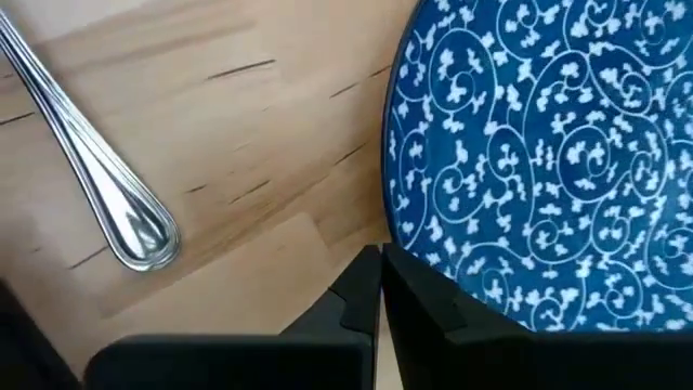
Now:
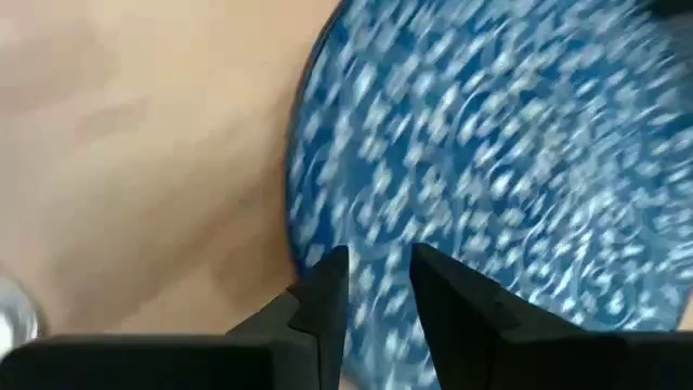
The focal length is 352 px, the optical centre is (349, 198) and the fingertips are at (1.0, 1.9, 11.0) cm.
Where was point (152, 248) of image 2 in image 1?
[254, 194]
